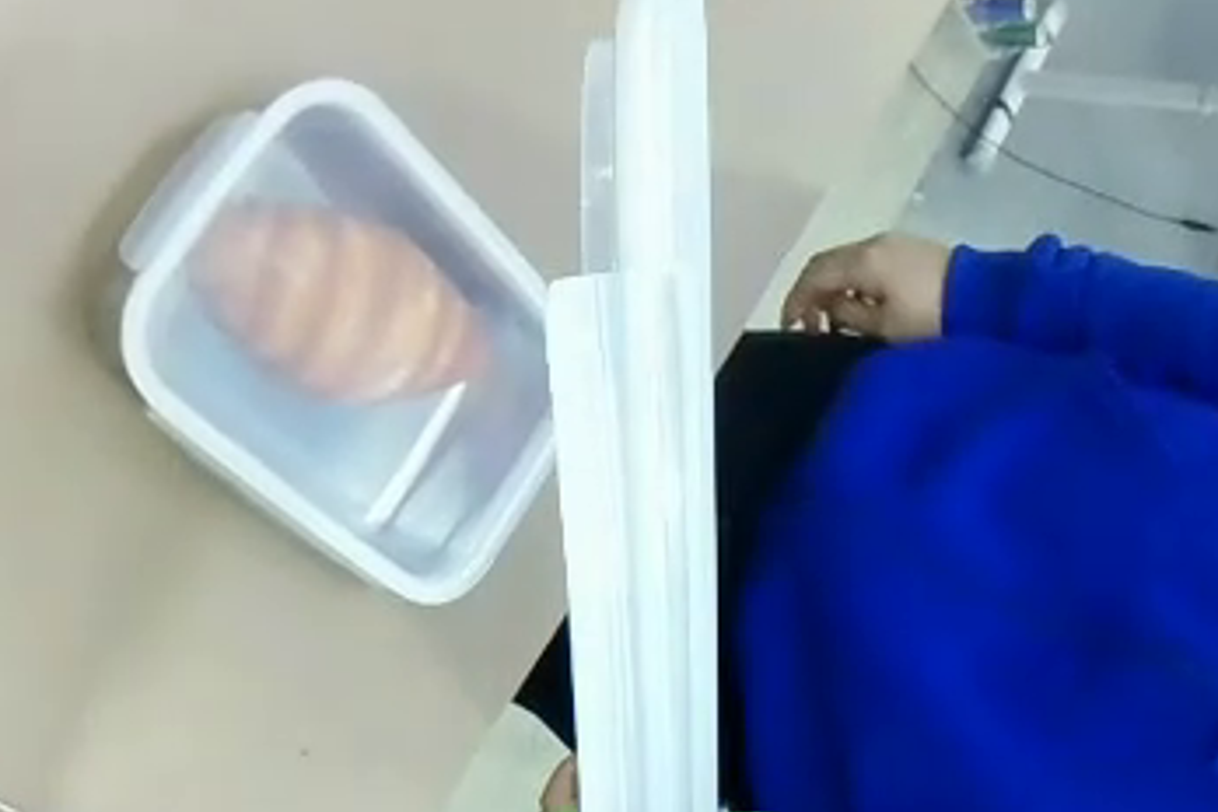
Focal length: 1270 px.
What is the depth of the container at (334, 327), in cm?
46.6
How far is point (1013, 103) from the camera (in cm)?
247.0
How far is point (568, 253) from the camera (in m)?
0.58
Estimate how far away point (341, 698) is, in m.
0.55
